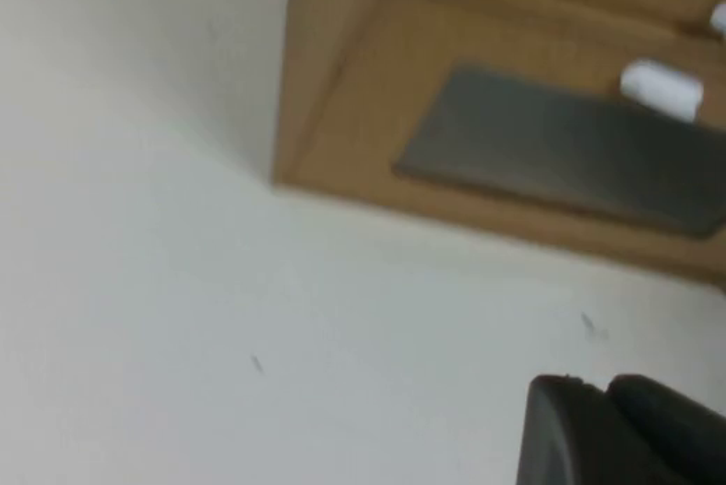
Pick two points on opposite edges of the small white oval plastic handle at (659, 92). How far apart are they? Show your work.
Actual size ≈ 1.8 cm
Opposite edges: (653, 108), (669, 68)
Apparent size = sqrt((669 - 653)^2 + (108 - 68)^2) = 43 px
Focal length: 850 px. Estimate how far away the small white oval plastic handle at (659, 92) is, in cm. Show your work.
Distance = focal length * actual size / apparent size = 850 * 1.8 / 43 = 35.6 cm
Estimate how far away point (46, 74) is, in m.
0.438
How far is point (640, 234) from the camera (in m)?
0.431
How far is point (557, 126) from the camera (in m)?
0.374
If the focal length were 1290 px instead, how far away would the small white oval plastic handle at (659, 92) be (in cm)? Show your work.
Distance = focal length * actual size / apparent size = 1290 * 1.8 / 43 = 54.0 cm
